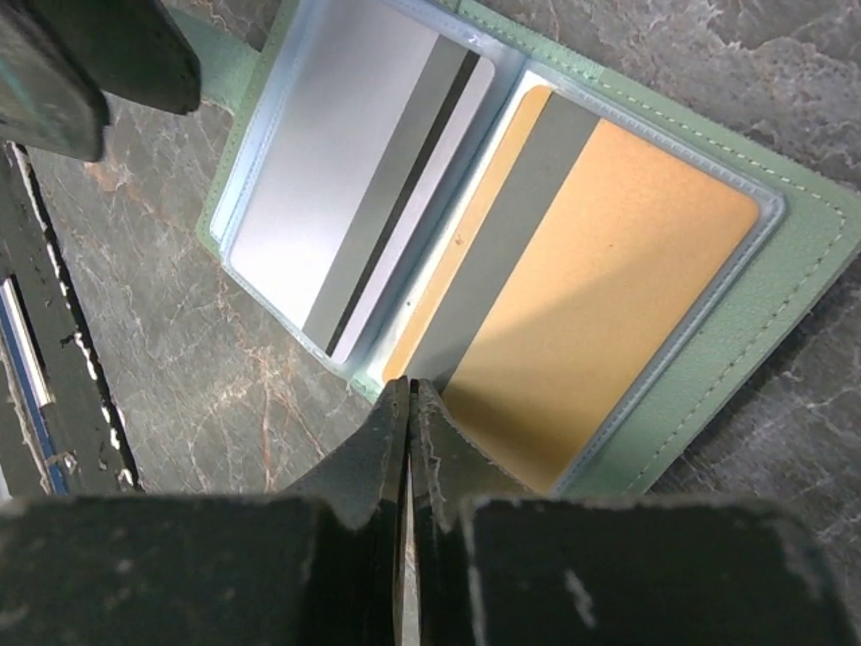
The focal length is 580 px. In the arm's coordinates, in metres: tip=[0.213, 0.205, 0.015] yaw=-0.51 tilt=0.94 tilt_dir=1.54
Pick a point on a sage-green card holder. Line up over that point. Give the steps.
Sage-green card holder: at (811, 218)
Going straight down, the gripper lands at: (430, 383)
Offset right in the picture ≈ 0.085 m
Offset up in the picture ≈ 0.039 m
Picture right, in the arm's axes = (cos(yaw), sin(yaw)) = (cos(-0.51), sin(-0.51)) = (0.873, -0.488)
Picture up, in the arm's axes = (-sin(yaw), cos(yaw)) = (0.488, 0.873)
Move = offset right · picture right + offset up · picture up = 0.085 · (0.873, -0.488) + 0.039 · (0.488, 0.873) = (0.093, -0.007) m
Goal = tip + move = (0.213, 0.205) + (0.093, -0.007) = (0.306, 0.198) m
Distance to move = √(0.093² + (-0.007)²) = 0.093 m
Lined up to begin with (within 0.02 m)? 0.093 ≥ 0.02, so no
